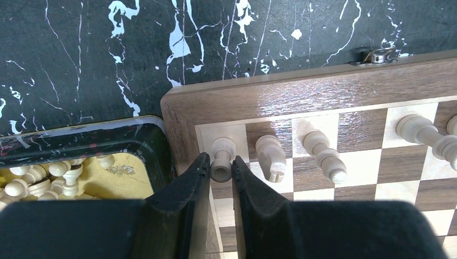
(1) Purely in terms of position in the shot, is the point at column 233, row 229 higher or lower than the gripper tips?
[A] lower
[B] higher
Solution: [A]
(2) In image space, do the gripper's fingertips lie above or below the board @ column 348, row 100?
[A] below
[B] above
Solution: [A]
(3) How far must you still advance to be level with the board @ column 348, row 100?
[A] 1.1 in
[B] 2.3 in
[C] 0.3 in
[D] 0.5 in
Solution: [A]
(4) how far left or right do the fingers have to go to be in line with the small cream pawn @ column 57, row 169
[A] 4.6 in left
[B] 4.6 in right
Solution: [A]
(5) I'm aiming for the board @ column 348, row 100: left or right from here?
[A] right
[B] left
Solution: [A]
